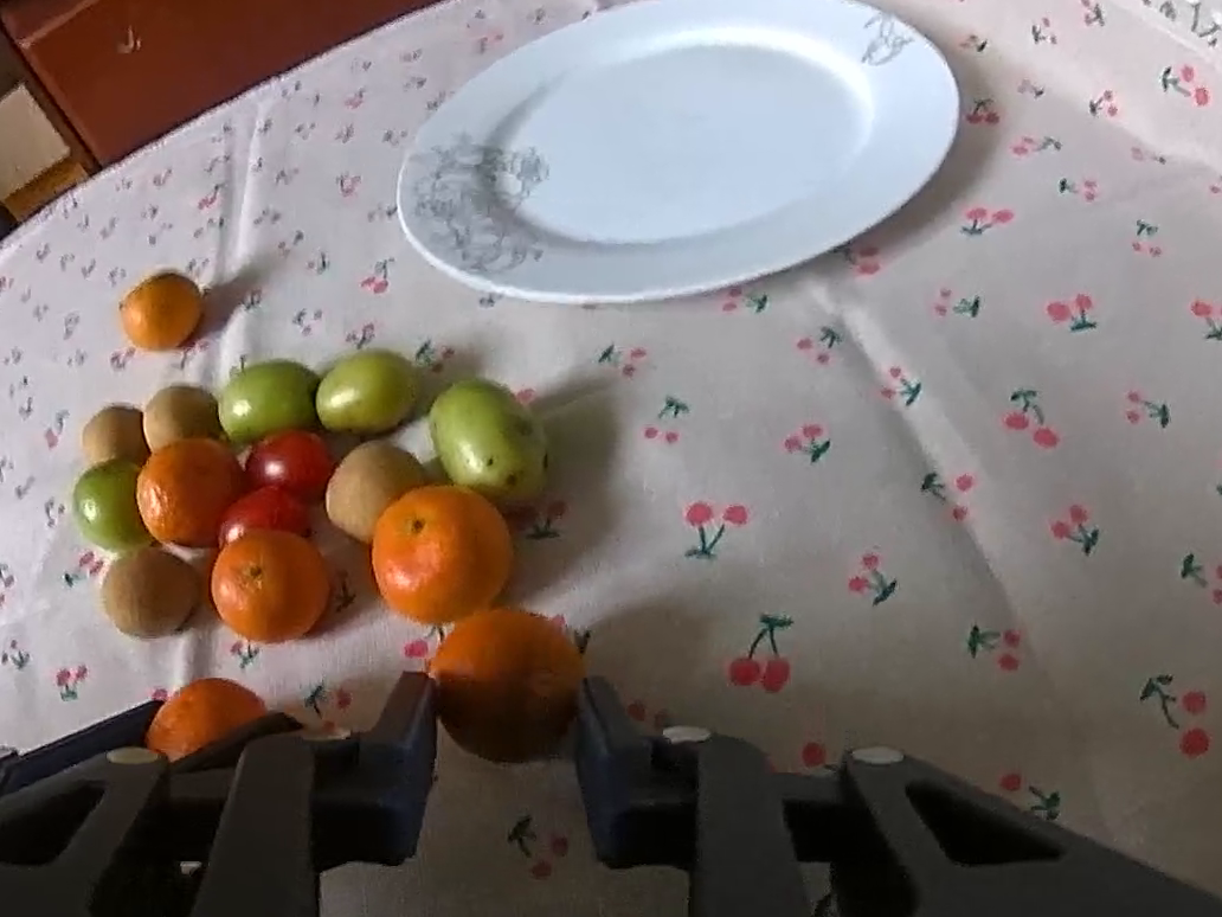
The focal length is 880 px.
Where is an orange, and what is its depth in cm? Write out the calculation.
Pixel: (442, 539)
Edge pixels: (372, 554), (512, 554)
Apparent size = 512 - 372 = 140 px
True size: about 3.2 cm
Depth = focal length * true size / apparent size = 880 * 3.2 / 140 = 20.1 cm
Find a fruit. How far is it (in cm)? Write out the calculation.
Pixel: (271, 588)
Edge pixels: (270, 531), (270, 642)
Apparent size = 642 - 531 = 111 px
True size: about 2.8 cm
Depth = focal length * true size / apparent size = 880 * 2.8 / 111 = 22.2 cm
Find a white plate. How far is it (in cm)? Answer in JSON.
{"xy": [679, 143], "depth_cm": 29.3}
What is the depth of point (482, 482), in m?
0.211
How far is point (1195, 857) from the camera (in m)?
0.112
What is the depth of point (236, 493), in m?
0.248
